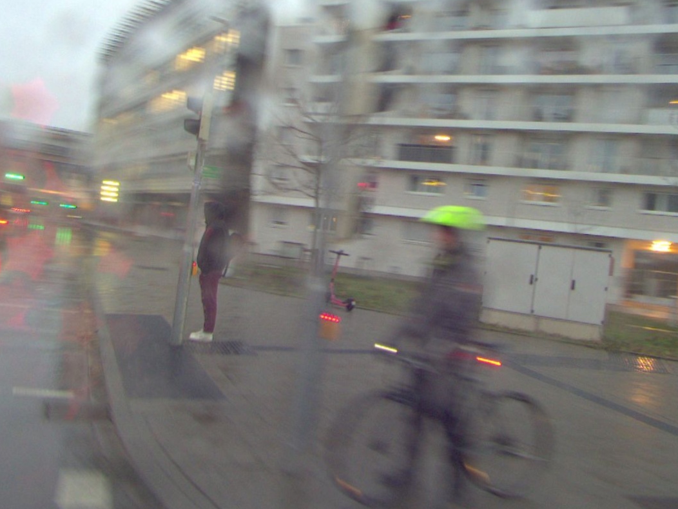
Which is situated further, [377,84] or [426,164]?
[426,164]

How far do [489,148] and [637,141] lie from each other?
10817 mm

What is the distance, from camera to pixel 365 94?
4049 millimetres

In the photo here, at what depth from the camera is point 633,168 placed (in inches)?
1433

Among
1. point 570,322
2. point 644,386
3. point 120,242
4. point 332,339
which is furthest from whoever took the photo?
point 120,242

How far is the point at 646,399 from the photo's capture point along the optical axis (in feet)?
26.7

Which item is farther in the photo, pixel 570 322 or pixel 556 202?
pixel 556 202

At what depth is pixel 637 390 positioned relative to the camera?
8614 millimetres

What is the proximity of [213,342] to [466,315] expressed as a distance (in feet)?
18.2

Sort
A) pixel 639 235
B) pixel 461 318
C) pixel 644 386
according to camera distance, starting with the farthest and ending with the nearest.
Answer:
1. pixel 639 235
2. pixel 644 386
3. pixel 461 318

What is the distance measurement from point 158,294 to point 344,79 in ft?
33.4

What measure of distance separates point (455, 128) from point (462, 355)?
3849cm

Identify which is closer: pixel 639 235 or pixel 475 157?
pixel 639 235

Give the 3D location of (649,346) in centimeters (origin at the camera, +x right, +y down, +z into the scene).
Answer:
(676, 192, 1394)

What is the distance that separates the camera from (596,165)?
123 ft

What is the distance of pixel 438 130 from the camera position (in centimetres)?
4206

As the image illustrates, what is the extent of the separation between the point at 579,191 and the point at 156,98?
45.9 m

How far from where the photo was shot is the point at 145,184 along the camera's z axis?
6757cm

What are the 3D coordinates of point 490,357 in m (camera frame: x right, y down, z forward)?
(1.00, 0.65, 4.20)

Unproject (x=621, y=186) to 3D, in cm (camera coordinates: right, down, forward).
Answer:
(1629, -375, 3680)

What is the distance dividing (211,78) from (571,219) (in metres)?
33.4

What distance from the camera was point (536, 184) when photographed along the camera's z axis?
128 ft

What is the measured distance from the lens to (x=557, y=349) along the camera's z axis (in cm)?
1334
